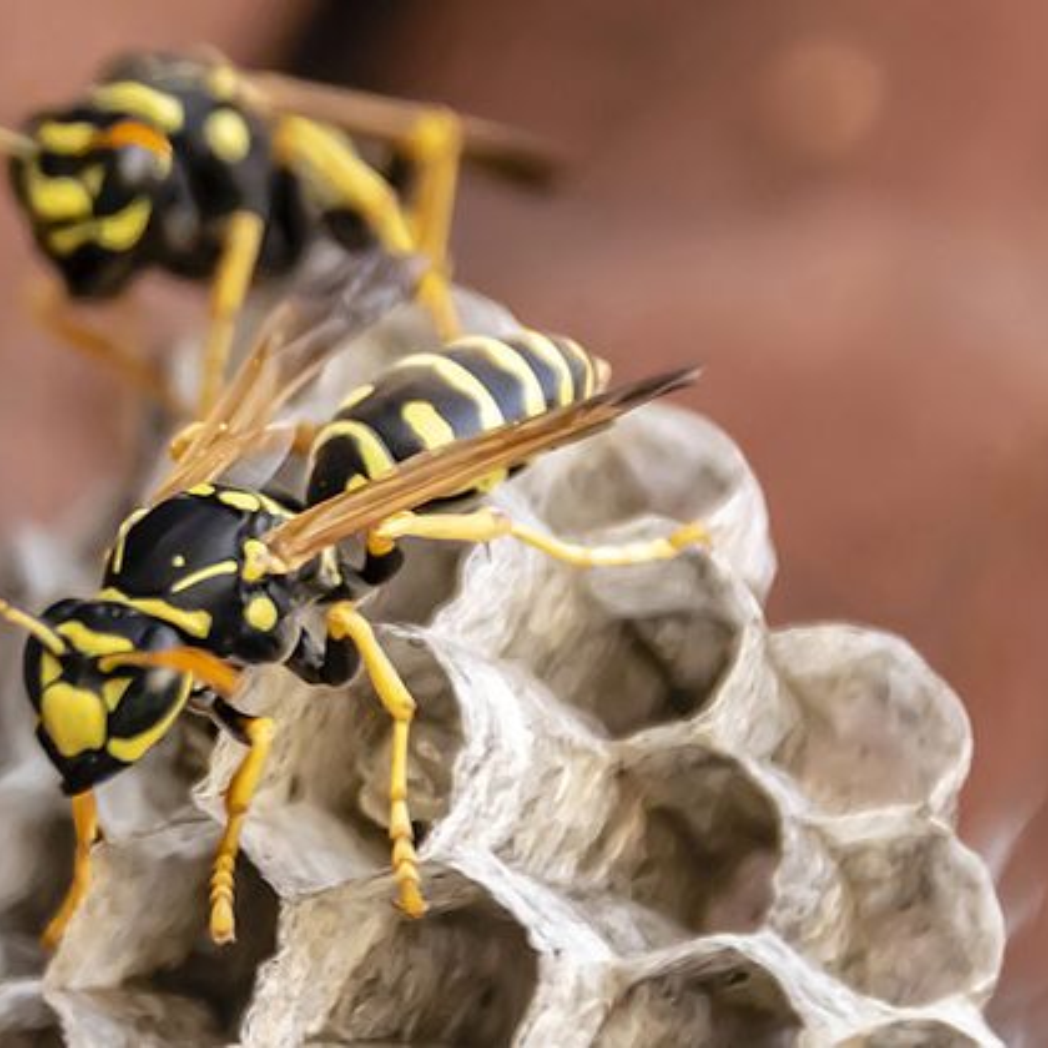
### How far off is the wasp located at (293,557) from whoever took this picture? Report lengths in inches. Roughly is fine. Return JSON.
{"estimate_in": 2}

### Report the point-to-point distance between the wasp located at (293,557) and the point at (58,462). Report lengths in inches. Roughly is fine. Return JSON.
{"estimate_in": 1}

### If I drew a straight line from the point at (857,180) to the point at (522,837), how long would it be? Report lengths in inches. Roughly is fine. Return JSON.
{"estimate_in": 1}

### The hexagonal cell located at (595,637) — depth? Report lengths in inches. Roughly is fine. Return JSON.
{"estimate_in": 2}

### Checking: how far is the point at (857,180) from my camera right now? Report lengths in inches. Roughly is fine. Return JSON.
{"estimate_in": 3}

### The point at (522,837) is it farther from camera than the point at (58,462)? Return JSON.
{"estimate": false}

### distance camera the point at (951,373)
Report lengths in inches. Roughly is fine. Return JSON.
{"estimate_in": 3}

